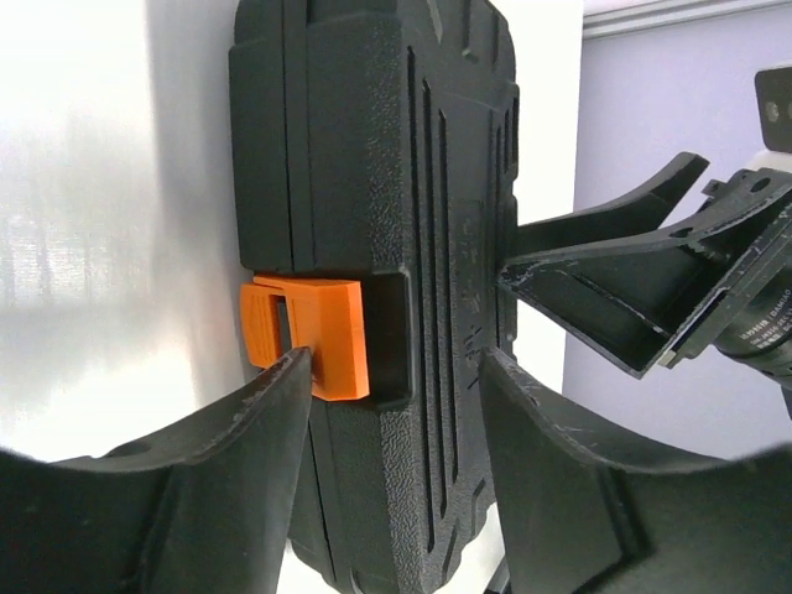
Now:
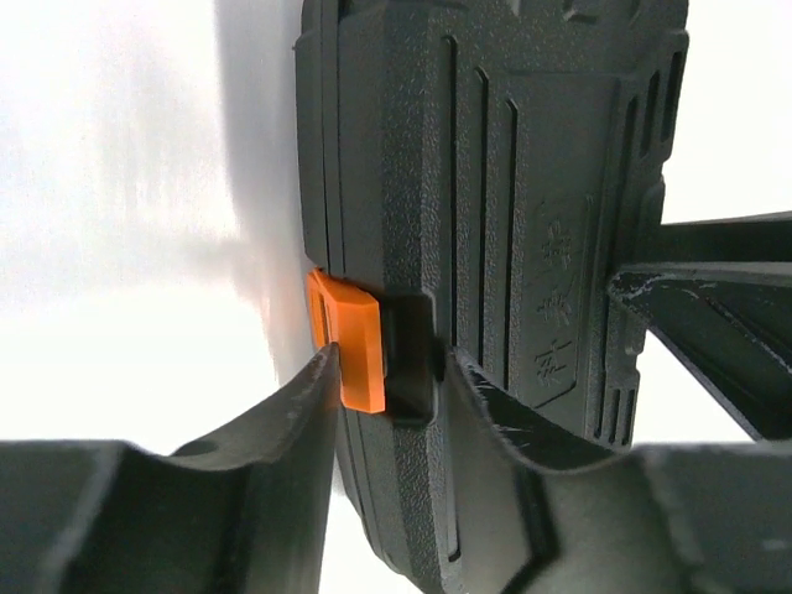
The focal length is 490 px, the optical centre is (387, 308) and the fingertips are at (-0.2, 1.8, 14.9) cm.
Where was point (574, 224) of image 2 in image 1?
[476, 223]
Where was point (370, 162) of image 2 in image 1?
[350, 151]
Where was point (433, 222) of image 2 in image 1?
[408, 203]
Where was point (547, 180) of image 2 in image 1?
[461, 182]
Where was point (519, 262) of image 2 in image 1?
[453, 251]
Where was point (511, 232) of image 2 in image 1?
[447, 223]
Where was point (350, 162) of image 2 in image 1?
[327, 152]
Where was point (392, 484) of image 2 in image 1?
[375, 479]
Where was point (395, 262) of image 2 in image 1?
[380, 240]
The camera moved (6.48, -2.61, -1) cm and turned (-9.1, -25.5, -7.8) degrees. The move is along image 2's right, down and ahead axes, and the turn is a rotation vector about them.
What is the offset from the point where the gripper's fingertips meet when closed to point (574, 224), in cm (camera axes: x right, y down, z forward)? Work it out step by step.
Match in image 1: (476, 223)
Lens distortion: small
Corrected for the turn = (476, 223) rotated by (9.1, 25.5, 7.8) degrees = (773, 144)
Disparity in x = 773 − 574 = 199 px
Pixels from centre = 773 − 387 = 386 px
Depth = (focal length × move right − pixels from centre × move ahead) / disparity = (490 × 6.48 − 386 × (-1)) / 199 = (3175.2 − (-386)) / 199 = 3561.2 / 199 = 17.9 cm
Right of the camera ≈ 7.0 cm
Down from the camera ≈ -3.1 cm
Offset = (right, down, depth) − fingertips = (7.0, -3.1, 17.9) − (-0.2, 1.8, 14.9) = (7.2, -4.9, 3.0) cm
Between the fingers? no
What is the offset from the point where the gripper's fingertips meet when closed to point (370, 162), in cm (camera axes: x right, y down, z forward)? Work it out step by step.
Match in image 1: (350, 151)
Lens distortion: small
Corrected for the turn = (350, 151) rotated by (9.1, 25.5, 7.8) degrees = (615, 53)
Disparity in x = 615 − 370 = 245 px
Pixels from centre = 615 − 387 = 228 px
Depth = (focal length × move right − pixels from centre × move ahead) / disparity = (490 × 6.48 − 228 × (-1)) / 245 = (3175.2 − (-228)) / 245 = 3403.2 / 245 = 13.9 cm
Right of the camera = (x − centre x) × depth / focal length = (370 − 387) × 13.9 / 490 = -0.5 cm
Down from the camera = (y − centre y) × depth / focal length = (162 − 308) × 13.9 / 490 = -4.1 cm
Offset = (right, down, depth) − fingertips = (-0.5, -4.1, 13.9) − (-0.2, 1.8, 14.9) = (-0.3, -5.9, -1.0) cm
Between the fingers? no
